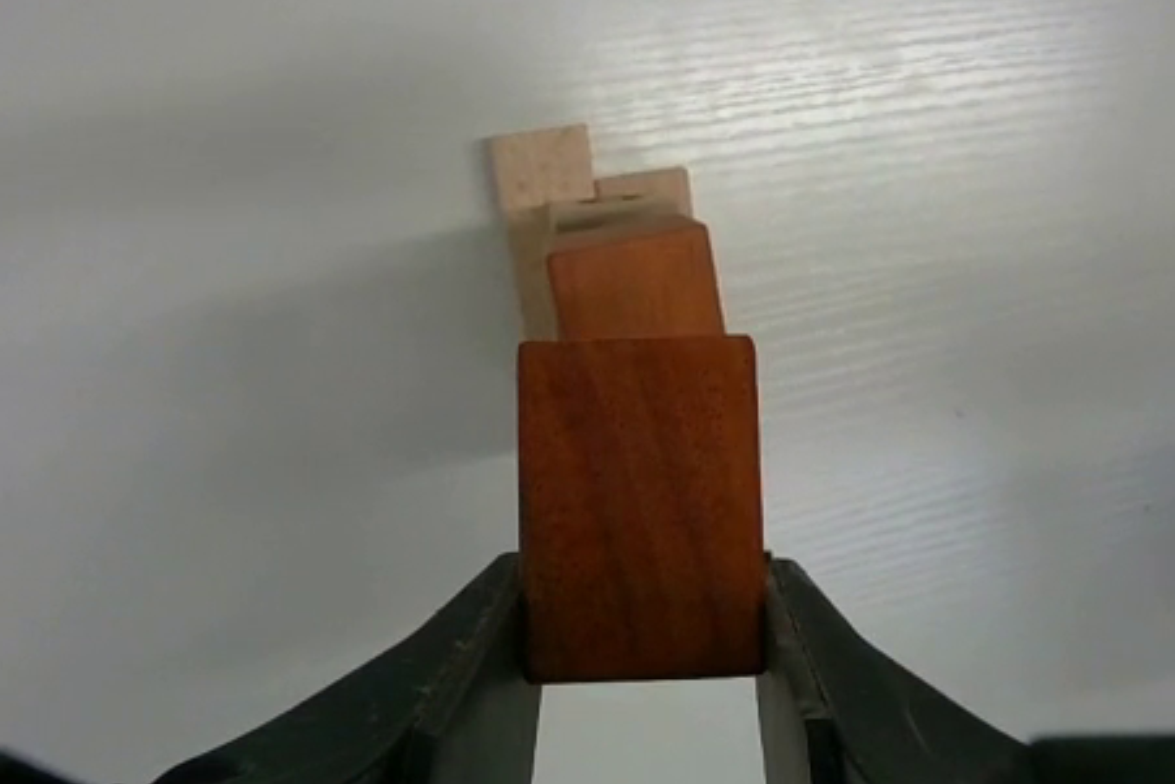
At its longest, the reddish-brown block at pixel (642, 425) measures roughly 4.3 centimeters.
The reddish-brown block at pixel (642, 425) is approximately 3.0 centimeters in width.
The camera sees the reddish-brown block at pixel (642, 425) at a depth of 12.9 centimeters.
